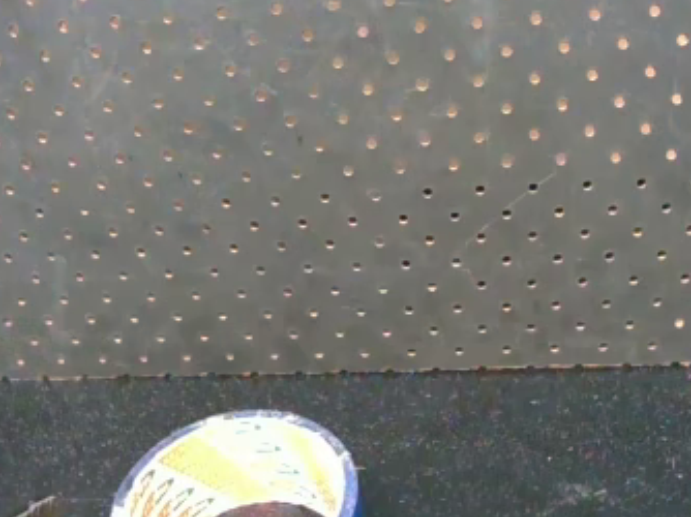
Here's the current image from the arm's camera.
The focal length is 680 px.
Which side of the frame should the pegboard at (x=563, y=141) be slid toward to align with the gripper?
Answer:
left
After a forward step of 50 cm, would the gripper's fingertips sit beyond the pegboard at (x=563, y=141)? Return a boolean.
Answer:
true
